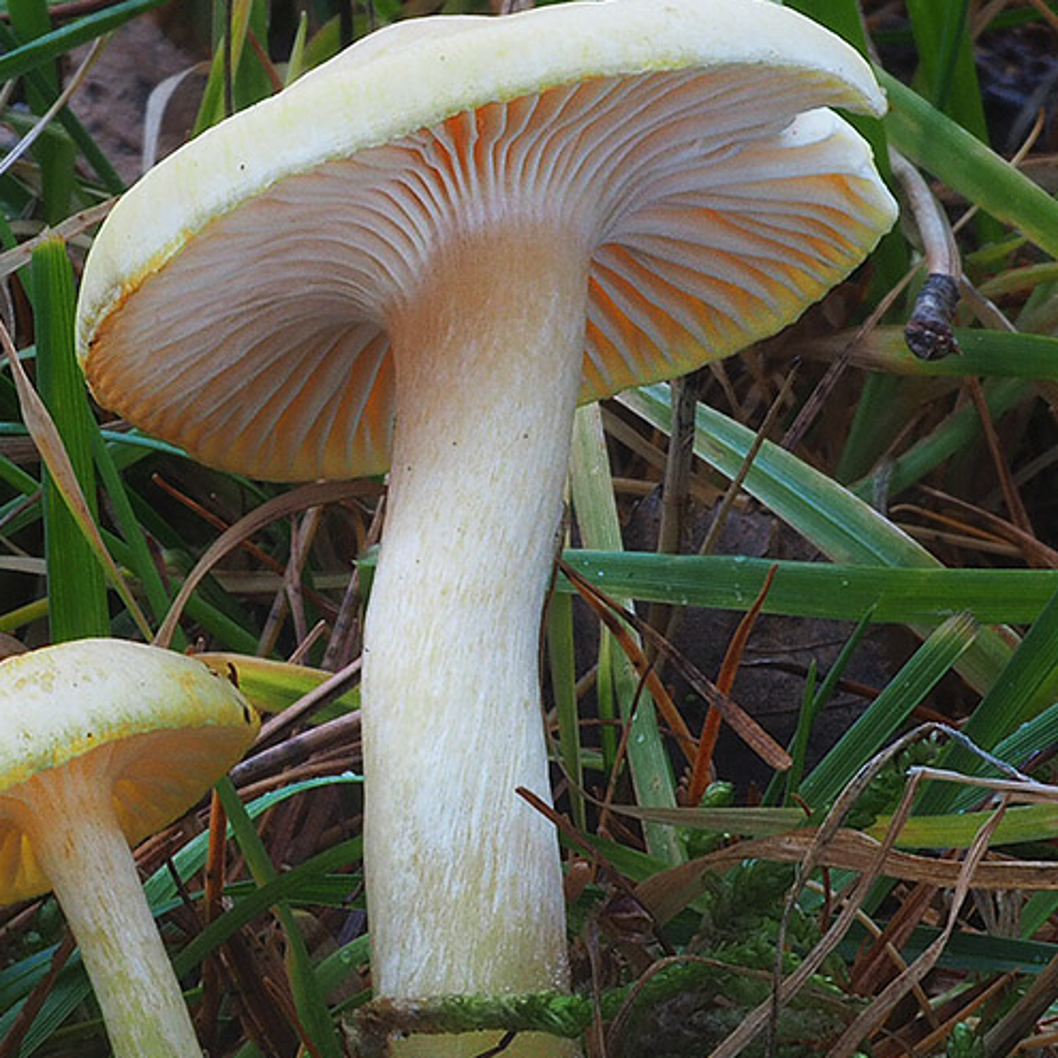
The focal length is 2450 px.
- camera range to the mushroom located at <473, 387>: 148 millimetres
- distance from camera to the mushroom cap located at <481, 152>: 141 millimetres
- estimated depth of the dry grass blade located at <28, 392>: 156 millimetres
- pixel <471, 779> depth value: 142 millimetres
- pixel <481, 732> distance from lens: 143 millimetres
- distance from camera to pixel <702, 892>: 150 millimetres
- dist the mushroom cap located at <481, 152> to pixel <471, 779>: 36 millimetres
